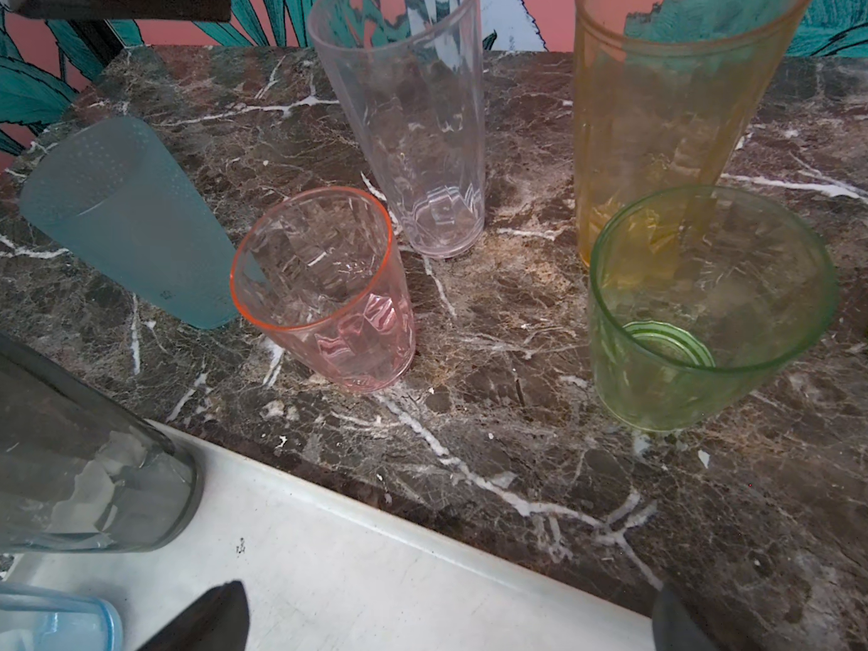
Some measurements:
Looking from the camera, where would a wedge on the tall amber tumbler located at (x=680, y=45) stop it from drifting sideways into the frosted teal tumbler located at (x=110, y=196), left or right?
left

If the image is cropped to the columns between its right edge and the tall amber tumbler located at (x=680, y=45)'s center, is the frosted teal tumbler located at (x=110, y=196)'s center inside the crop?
no

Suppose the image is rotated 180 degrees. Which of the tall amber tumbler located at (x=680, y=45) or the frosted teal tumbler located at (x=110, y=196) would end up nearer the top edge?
the frosted teal tumbler

